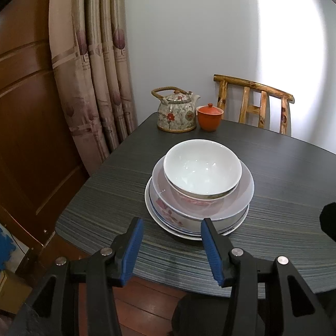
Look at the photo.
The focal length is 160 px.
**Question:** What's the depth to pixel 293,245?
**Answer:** 19.4 cm.

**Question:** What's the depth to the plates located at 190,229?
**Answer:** 19.8 cm.

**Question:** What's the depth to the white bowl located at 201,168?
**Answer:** 23.5 cm.

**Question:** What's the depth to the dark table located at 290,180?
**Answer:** 32.0 cm.

